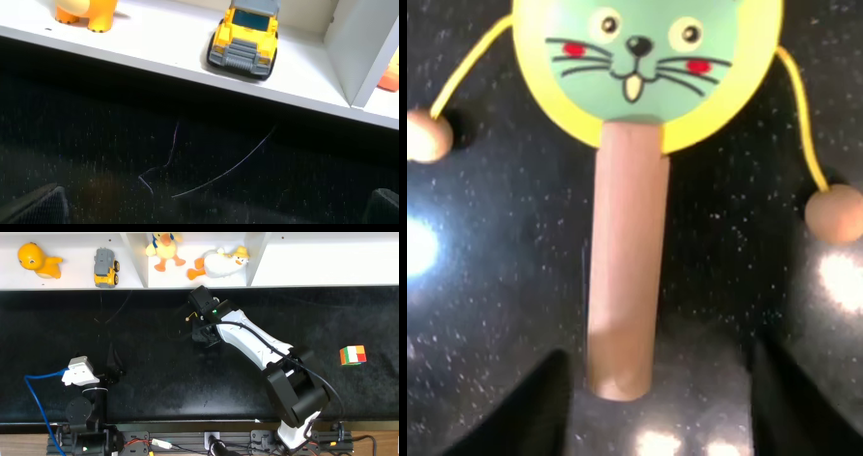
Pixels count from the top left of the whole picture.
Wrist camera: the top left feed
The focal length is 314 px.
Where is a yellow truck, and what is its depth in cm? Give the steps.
Pixel: (247, 30)
Endpoints: (221, 20), (277, 38)
Span in the image = √((277 − 221)² + (38 − 20)²) = 59 px
True span ≈ 5.4 cm
Distance = focal length × true span ÷ span in the image = 314 × 5.4 ÷ 59 = 28.7 cm
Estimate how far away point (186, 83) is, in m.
0.46
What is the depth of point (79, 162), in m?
0.30
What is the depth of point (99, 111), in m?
0.38
